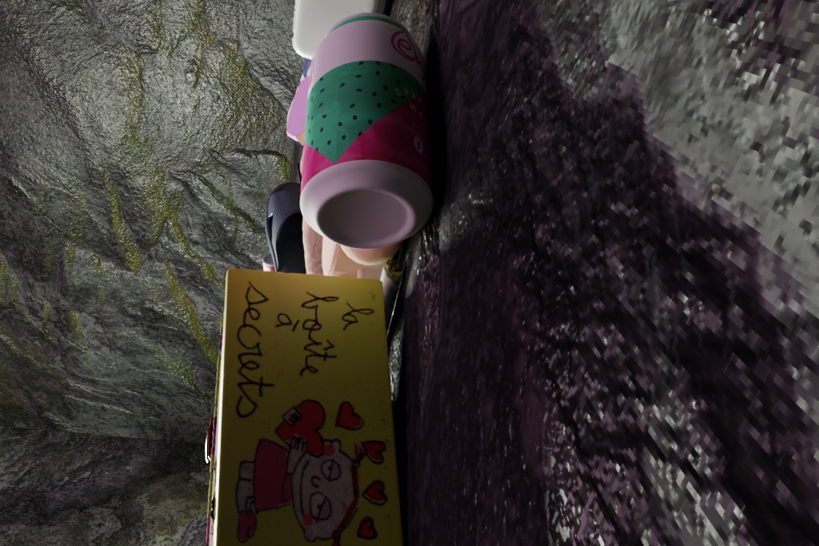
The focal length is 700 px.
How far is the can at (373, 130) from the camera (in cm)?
49.8
